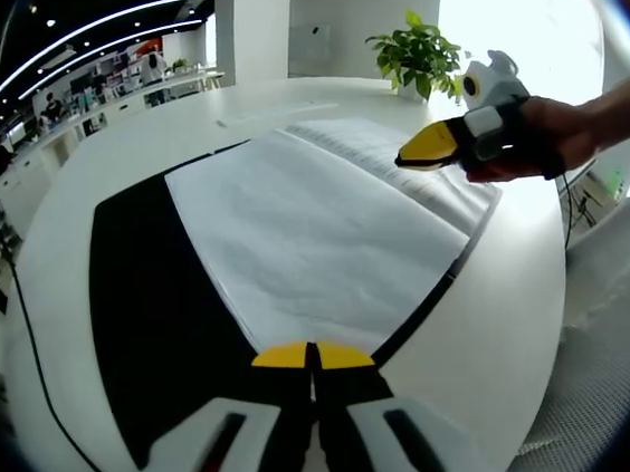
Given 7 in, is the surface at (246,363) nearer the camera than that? Yes.
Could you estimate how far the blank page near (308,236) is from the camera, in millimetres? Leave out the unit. 181
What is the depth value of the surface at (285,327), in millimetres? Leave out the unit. 129
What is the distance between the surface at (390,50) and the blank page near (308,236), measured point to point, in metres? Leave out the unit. 0.860
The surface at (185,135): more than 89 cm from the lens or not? No.
